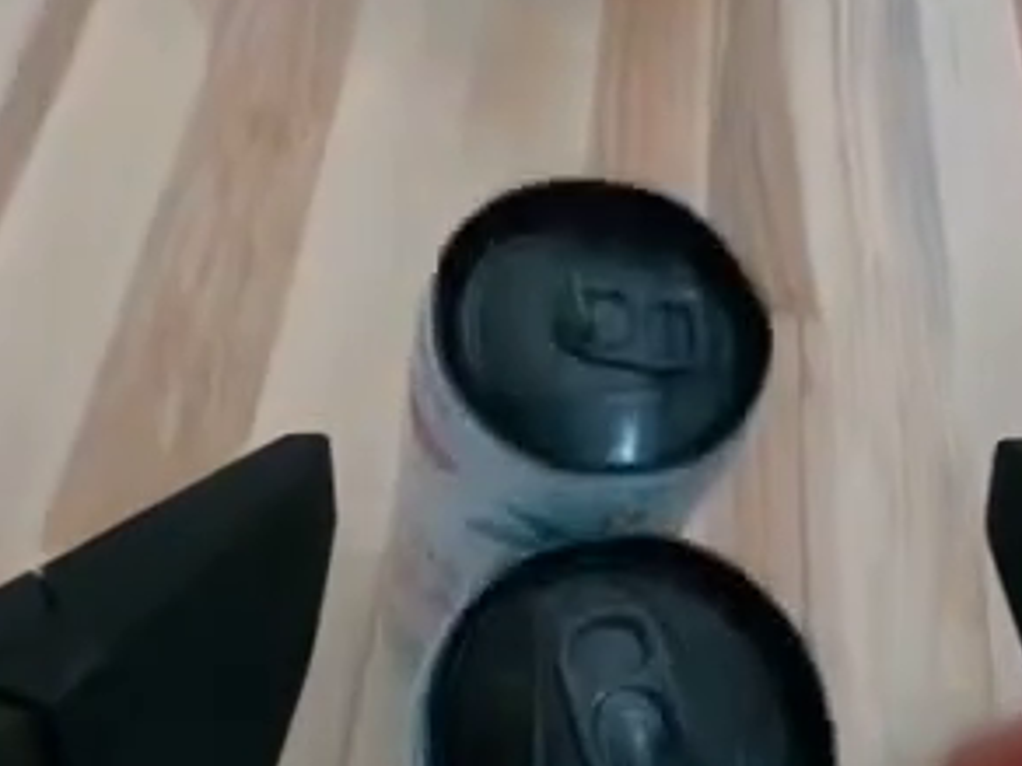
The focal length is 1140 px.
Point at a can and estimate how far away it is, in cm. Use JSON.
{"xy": [593, 327], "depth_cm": 17.8}
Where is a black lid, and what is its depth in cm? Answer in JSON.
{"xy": [631, 746], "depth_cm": 13.8}
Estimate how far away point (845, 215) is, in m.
0.40
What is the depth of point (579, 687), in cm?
14.3
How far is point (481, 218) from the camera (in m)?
0.19
